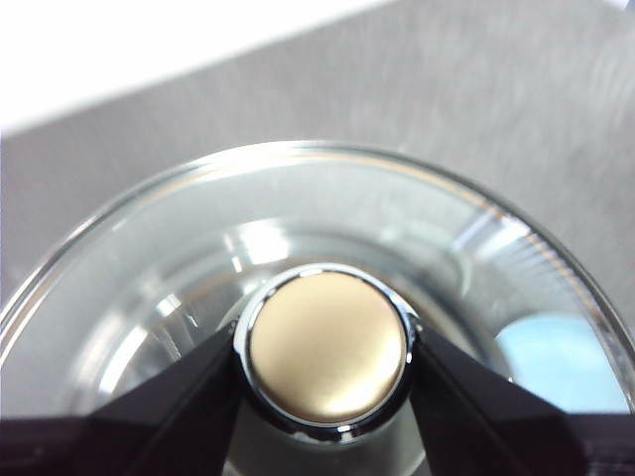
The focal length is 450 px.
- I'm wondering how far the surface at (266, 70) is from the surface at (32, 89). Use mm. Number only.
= 286
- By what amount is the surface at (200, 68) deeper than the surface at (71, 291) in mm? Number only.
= 461
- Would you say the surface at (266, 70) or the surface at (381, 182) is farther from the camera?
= surface at (266, 70)
